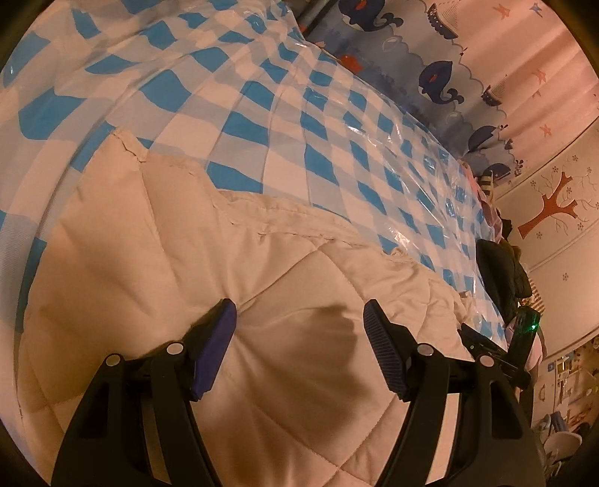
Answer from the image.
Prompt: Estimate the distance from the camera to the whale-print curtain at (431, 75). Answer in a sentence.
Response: It's about 63.8 cm away.

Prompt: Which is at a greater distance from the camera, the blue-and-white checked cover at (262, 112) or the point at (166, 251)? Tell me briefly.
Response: Probably the blue-and-white checked cover at (262, 112).

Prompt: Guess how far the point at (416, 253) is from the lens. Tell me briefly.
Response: 34.0 cm, roughly.

